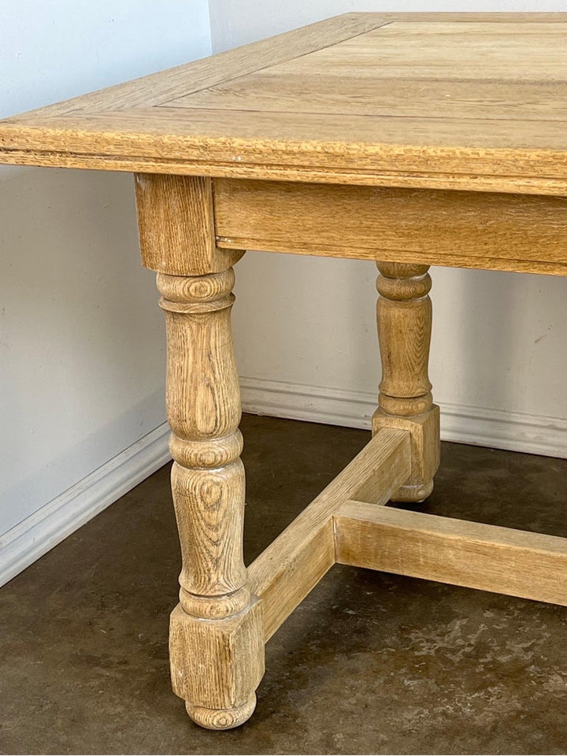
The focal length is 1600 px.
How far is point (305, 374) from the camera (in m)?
2.95
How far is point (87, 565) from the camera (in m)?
2.43
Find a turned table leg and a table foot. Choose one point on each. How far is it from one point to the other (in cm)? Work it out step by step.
Turned table leg: at (203, 455), depth ~ 191.0 cm
Table foot: at (221, 715), depth ~ 201.2 cm
Difference in the image plane ~ 33.3 cm
Depth difference = 201.2 - 191.0 = 10.2 cm
Total distance = sqrt(difference in the image plane**2 + depth difference**2) = sqrt(33.3**2 + 10.2**2) = 34.8 cm
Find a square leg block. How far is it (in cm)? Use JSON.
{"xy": [216, 657], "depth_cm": 198.3}
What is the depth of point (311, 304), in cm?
288.2
